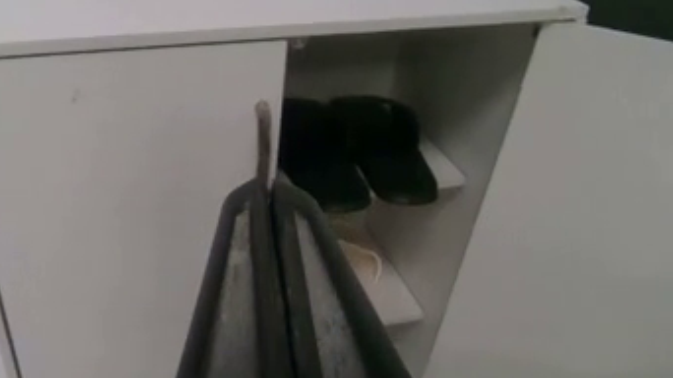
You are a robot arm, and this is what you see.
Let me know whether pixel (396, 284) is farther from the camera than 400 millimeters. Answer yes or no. Yes.
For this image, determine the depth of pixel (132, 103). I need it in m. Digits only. 0.485
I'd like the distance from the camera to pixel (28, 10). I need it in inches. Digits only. 18.5
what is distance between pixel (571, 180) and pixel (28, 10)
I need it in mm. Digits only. 523
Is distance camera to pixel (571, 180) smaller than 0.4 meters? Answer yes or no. No.
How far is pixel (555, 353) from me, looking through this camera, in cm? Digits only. 79.1
